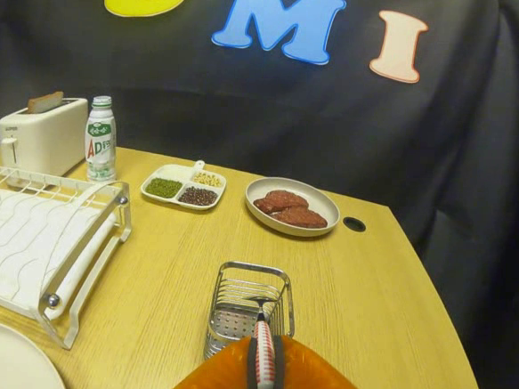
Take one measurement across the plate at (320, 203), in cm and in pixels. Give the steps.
True size ≈ 19.4 cm
Edges: (246, 192), (337, 222)
Apparent size = √((337 − 246)² + (222 − 192)²) = 96 px
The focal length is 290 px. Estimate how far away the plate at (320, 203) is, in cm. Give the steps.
Distance = focal length × true size ÷ apparent size = 290 × 19.4 ÷ 96 = 58.6 cm
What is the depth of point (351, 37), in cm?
65.3
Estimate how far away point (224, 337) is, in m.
0.24
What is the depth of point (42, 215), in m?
0.35
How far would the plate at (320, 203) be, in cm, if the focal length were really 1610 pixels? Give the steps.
Distance = focal length × true size ÷ apparent size = 1610 × 19.4 ÷ 96 = 325.4 cm
